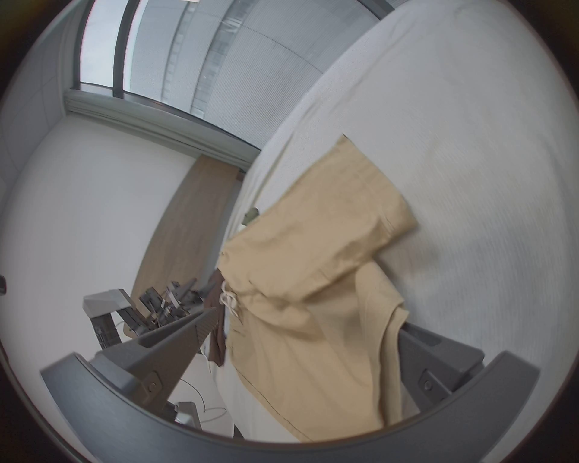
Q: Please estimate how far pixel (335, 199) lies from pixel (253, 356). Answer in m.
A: Approximately 0.315 m.
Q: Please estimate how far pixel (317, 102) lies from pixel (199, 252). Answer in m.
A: Approximately 1.050 m.
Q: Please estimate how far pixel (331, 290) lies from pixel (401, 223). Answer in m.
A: Approximately 0.080 m.
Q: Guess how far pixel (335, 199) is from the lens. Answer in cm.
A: It's 21.5 cm away.
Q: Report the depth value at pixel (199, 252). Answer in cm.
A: I'd estimate 95.8 cm.
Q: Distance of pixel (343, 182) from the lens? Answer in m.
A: About 0.211 m.
